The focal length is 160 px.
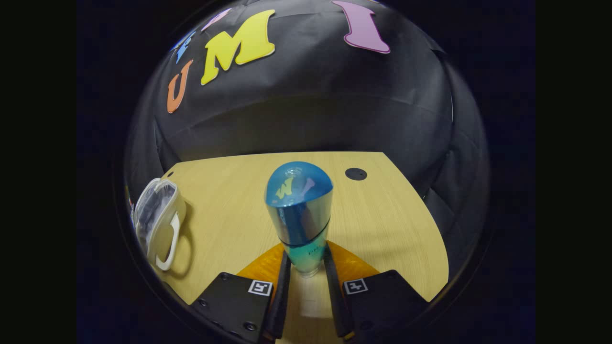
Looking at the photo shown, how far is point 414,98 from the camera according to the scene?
0.378 m

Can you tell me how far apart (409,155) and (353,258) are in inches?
24.43

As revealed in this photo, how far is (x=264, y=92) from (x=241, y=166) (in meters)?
0.302

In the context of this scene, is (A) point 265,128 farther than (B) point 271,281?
Yes

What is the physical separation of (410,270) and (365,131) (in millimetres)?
506

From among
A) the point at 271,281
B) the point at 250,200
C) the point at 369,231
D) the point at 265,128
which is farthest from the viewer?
the point at 265,128

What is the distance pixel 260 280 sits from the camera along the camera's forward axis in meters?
0.081

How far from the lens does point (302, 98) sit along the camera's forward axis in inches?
17.40

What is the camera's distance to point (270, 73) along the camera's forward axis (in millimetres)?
384

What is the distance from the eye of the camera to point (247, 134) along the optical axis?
0.549 m

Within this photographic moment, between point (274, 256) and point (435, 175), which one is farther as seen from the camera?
point (435, 175)

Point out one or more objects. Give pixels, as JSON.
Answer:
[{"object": "shiny blue bottle", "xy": [299, 215]}]

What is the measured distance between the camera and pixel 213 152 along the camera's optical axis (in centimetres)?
60.8

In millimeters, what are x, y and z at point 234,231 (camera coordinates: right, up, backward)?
(-127, -93, -254)

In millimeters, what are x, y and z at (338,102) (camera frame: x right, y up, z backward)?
(114, 314, -444)

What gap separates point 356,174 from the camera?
379 millimetres

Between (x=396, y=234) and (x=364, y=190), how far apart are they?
13.5cm

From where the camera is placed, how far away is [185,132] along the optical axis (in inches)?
20.57
